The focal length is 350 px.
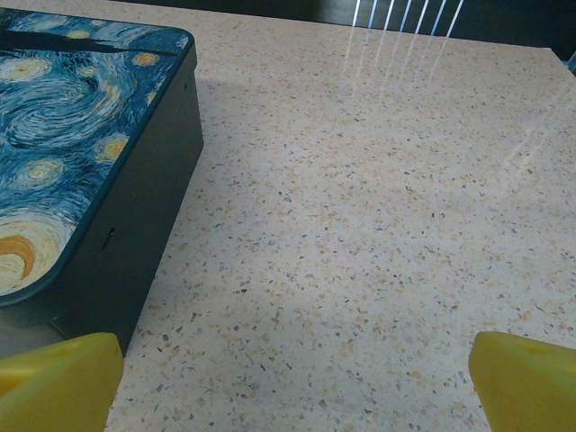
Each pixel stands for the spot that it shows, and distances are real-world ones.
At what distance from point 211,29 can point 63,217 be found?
1.075ft

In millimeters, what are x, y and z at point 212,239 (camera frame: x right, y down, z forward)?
(-44, 12, 202)

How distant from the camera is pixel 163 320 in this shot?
170 millimetres

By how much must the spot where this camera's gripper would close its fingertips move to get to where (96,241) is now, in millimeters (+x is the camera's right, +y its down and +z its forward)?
(-67, -27, 26)

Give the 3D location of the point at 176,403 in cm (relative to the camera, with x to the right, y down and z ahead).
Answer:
(-4.8, 7.8, 14.8)

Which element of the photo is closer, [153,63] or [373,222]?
[153,63]

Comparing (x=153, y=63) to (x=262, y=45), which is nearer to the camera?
(x=153, y=63)

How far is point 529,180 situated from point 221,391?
0.834 ft

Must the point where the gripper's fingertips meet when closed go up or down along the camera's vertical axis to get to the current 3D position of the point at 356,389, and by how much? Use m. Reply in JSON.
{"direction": "down", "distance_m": 0.041}

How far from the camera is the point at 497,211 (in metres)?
0.235

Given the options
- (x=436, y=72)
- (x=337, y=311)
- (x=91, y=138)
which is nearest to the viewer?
(x=91, y=138)

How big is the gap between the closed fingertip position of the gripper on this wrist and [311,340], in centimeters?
8.0

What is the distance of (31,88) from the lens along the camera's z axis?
0.154m

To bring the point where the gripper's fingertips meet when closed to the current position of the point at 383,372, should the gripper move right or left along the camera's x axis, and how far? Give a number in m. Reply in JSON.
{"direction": "right", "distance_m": 0.043}

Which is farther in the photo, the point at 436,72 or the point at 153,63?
the point at 436,72

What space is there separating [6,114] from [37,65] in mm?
40

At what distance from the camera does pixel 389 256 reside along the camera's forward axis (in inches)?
8.04

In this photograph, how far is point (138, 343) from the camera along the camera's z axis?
6.37 inches

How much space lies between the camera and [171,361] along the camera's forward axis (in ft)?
0.519

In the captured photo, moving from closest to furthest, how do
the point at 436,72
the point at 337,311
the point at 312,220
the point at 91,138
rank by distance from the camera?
1. the point at 91,138
2. the point at 337,311
3. the point at 312,220
4. the point at 436,72

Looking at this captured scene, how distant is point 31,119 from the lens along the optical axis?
141mm

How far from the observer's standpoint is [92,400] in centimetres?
8.3

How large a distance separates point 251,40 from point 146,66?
22.1 centimetres

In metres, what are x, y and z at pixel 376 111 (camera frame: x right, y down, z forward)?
(0.074, -0.092, 0.299)

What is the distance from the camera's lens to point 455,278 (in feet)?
0.652

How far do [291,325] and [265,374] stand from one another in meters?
0.026

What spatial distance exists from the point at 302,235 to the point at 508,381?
13.9 cm
